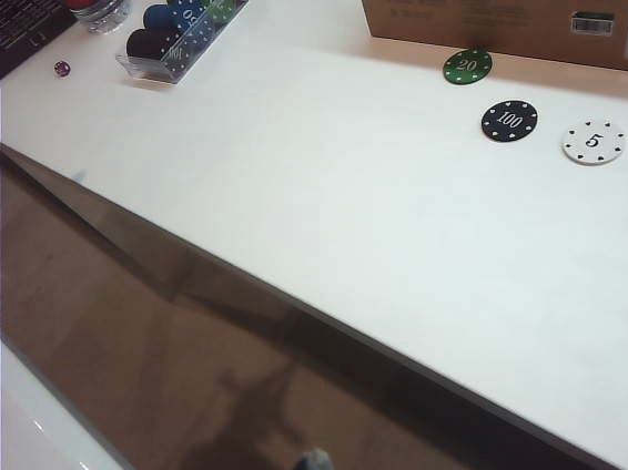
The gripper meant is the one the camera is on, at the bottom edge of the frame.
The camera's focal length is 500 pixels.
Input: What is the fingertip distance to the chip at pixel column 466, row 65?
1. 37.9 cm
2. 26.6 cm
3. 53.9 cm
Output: 1
